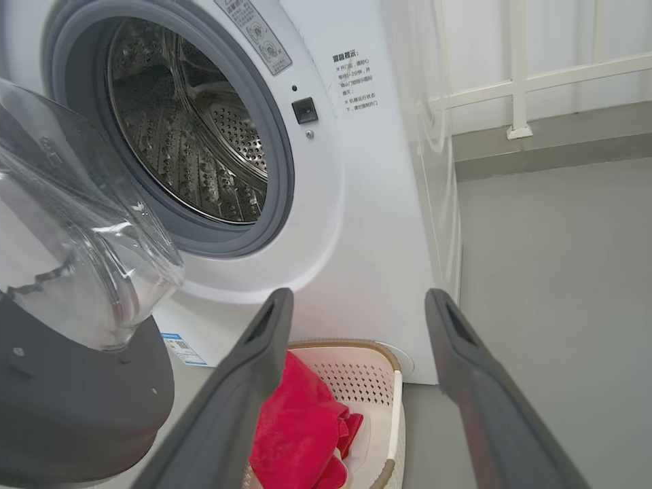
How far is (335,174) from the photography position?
361 millimetres

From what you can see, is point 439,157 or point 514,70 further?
point 514,70

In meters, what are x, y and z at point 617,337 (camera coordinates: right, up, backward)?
(0.464, -0.149, -0.488)

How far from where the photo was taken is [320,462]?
0.41m

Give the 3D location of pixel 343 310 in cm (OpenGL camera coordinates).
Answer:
(2.6, -9.2, -46.6)

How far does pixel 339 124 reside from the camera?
0.31 metres

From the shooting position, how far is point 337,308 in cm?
46.6

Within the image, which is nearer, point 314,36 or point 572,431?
point 314,36

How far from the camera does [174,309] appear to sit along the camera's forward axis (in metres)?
0.61

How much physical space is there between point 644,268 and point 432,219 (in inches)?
19.71

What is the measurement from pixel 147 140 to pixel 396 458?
2.121 ft

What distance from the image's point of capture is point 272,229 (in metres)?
0.44

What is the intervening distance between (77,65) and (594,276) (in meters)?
0.88

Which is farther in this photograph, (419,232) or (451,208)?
(451,208)

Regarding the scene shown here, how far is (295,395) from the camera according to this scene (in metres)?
0.45

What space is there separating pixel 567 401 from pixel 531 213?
50.3 cm

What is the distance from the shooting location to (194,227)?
53.7cm
